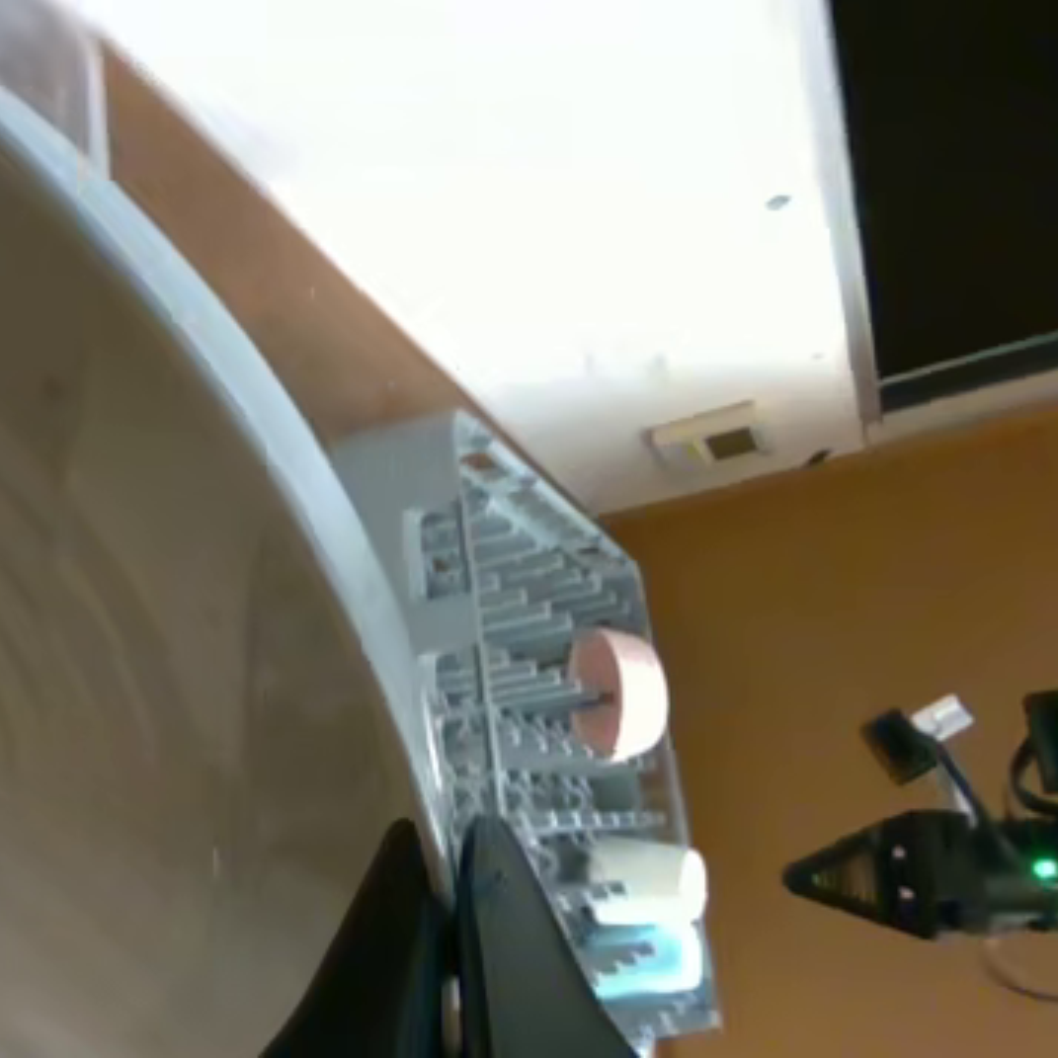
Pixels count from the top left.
**How much distance separates the camera from the white cup in m? Use a full sentence. Write missing for anything that's not in the picture.**
In this image, the depth of the white cup is roughly 0.795 m.

**is there a pinkish bowl here**
Yes.

**Any blue cup in view?**
Yes.

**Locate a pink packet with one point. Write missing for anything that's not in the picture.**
missing

